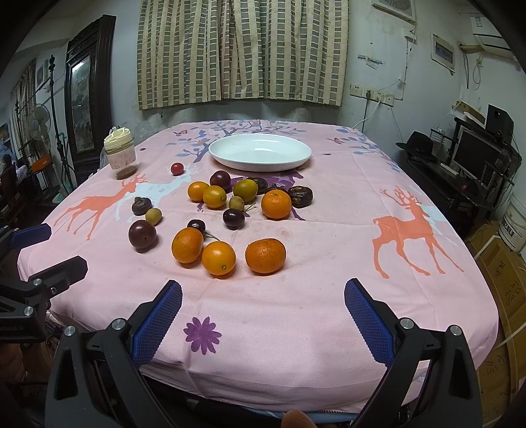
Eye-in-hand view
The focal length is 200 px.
Question: If this photo were rotated a quarter turn clockwise, which part would the red cherry tomato at (178,168) end up in, top or bottom?
A: bottom B: top
Answer: B

Question: Would the red cherry tomato at (178,168) need a longer hook than the larger orange at (276,204) to pull it in to the camera?
A: yes B: no
Answer: A

Question: Which side of the red cherry tomato at (178,168) needs a block so the larger orange at (276,204) can't slide sideways into it, left or right, from the camera's view?
A: right B: left
Answer: A

